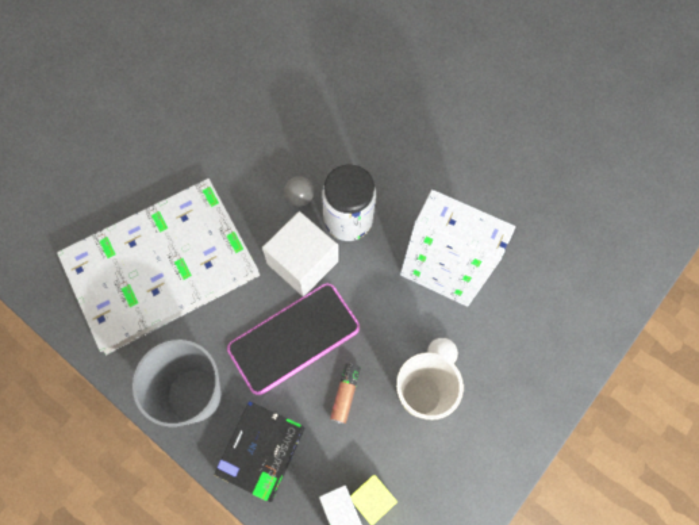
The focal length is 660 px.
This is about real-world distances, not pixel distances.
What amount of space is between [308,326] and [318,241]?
0.102 metres

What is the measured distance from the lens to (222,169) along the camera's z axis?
85.0 centimetres

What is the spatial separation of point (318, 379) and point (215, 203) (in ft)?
0.818

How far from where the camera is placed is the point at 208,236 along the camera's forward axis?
799mm

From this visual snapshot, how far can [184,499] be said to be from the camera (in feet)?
4.534

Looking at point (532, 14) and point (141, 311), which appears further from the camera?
point (532, 14)

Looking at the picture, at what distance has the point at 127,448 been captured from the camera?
1413mm

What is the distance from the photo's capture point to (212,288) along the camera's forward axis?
30.59 inches

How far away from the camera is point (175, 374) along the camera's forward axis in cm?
74.8

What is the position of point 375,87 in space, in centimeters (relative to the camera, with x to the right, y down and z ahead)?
(3.4, -23.6, 89.3)

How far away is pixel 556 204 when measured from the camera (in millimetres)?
841

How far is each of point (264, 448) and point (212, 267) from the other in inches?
8.66

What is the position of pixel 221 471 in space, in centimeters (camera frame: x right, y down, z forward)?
(-13.7, 22.2, 70.2)

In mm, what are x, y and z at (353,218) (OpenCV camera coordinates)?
(4, -50, 749)

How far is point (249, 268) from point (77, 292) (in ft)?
0.672

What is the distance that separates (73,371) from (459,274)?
42.32 inches

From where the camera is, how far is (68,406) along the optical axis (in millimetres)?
1440

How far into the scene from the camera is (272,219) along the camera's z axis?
2.716 feet

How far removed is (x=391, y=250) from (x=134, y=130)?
37.6 cm
